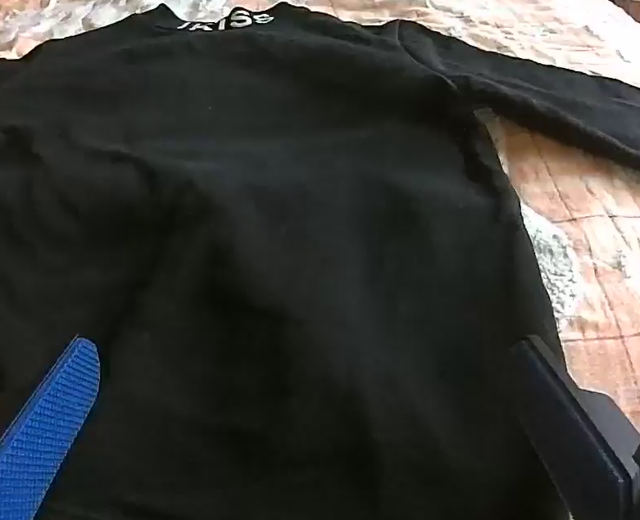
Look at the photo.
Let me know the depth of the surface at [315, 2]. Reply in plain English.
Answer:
19.4 in.
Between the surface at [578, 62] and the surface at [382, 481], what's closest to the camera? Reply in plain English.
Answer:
It looks like the surface at [382, 481] is nearer.
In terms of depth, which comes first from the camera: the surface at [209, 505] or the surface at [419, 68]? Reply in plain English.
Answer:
It's the surface at [209, 505].
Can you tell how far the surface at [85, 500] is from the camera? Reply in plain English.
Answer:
About 6.6 in.
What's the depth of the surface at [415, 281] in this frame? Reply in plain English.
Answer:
I'd say 8.8 in.
